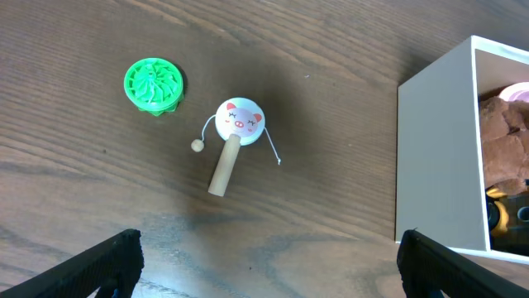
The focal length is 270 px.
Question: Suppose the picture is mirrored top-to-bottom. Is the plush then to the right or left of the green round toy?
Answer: Right.

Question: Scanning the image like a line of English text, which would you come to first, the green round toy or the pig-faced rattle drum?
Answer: The green round toy.

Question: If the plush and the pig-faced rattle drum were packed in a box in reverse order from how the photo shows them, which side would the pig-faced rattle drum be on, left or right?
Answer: Right.

